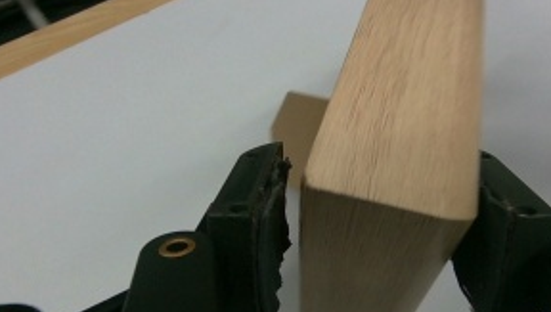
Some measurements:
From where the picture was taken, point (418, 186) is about 2.8 in away.
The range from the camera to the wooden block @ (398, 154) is 2.9 in.
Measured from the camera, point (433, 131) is 3.0 in away.
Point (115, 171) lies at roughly 9.9 in from the camera.
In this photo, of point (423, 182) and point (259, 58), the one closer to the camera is point (423, 182).
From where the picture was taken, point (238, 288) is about 3.1 in away.
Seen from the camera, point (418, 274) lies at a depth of 3.1 in.
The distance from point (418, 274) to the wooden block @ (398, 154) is 1.0 in.
